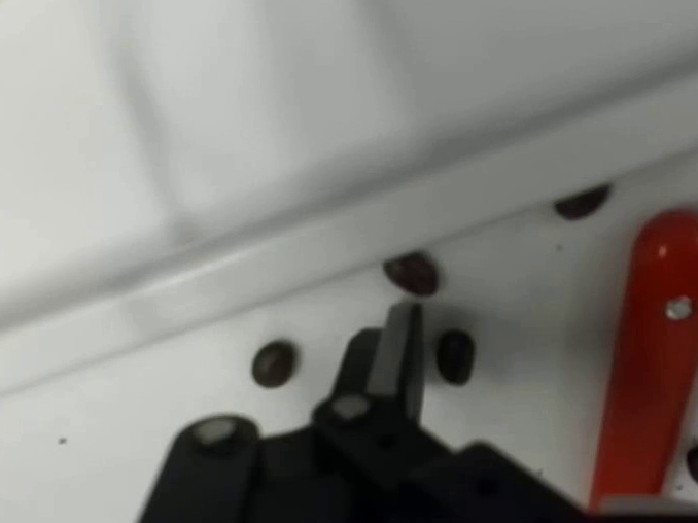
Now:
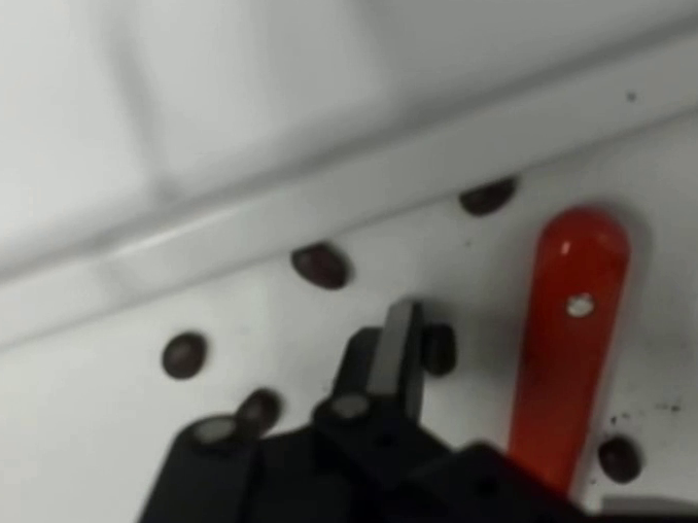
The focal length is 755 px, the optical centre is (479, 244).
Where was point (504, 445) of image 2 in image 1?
[593, 451]
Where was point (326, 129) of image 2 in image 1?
[423, 136]
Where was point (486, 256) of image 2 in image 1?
[578, 261]
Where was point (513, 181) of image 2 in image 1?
[608, 187]
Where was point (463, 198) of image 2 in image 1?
[557, 204]
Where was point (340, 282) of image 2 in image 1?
[432, 289]
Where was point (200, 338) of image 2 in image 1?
[289, 347]
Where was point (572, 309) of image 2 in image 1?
[670, 312]
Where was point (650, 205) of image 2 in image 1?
out of view
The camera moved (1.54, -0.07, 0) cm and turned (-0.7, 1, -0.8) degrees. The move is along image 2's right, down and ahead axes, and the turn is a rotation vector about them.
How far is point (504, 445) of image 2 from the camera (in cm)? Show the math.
Match in image 1: (593, 451)
Lens distortion: small
Corrected for the turn = (593, 451) rotated by (0.7, -1, 0.8) degrees = (576, 442)
Disparity in x = 576 - 504 = 72 px
Pixels from centre = 576 - 479 = 97 px
Depth = (focal length * move right - pixels from centre * move ahead) / disparity = (755 * 1.54 - 97 * 0) / 72 = (1162.7 - 0) / 72 = 1162.7 / 72 = 16.1 cm
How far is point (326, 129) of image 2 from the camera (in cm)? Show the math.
Match in image 1: (423, 136)
Lens distortion: small
Corrected for the turn = (423, 136) rotated by (0.7, -1, 0.8) degrees = (411, 126)
Disparity in x = 411 - 326 = 85 px
Pixels from centre = 411 - 479 = -68 px
Depth = (focal length * move right - pixels from centre * move ahead) / disparity = (755 * 1.54 - (-68) * 0) / 85 = (1162.7 - 0) / 85 = 1162.7 / 85 = 13.7 cm
